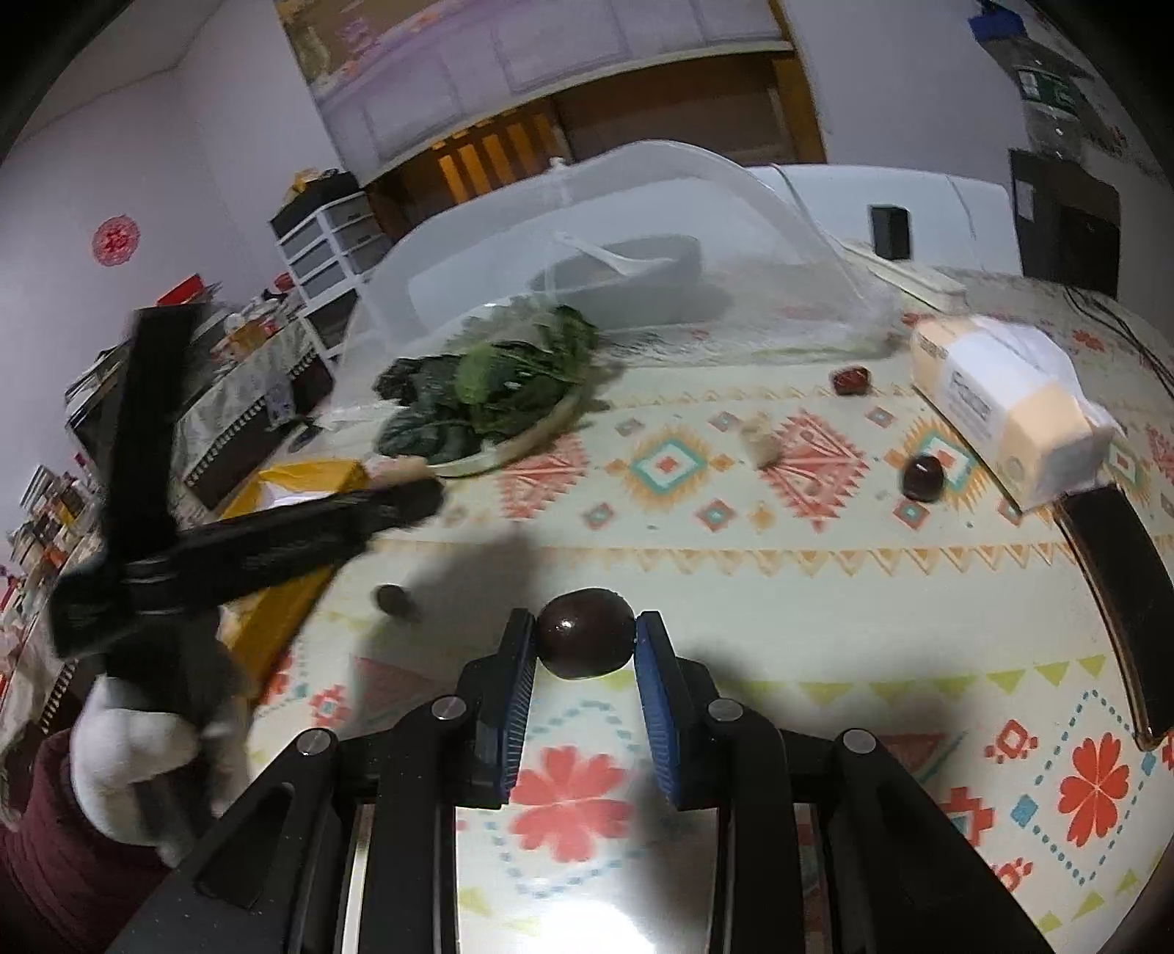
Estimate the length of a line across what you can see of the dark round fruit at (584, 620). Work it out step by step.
Physical span: about 2.3 cm
Opposite edges: (582, 590), (589, 677)
Apparent span = sqrt((589 - 582)^2 + (677 - 590)^2) = 87 px
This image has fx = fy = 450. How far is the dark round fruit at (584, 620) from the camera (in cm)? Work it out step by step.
Depth = focal length * physical span / apparent span = 450 * 2.3 / 87 = 11.9 cm
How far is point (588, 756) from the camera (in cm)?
17.0
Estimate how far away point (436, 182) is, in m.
1.307
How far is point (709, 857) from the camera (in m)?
0.123
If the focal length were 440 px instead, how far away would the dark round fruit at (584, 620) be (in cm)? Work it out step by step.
Depth = focal length * physical span / apparent span = 440 * 2.3 / 87 = 11.6 cm
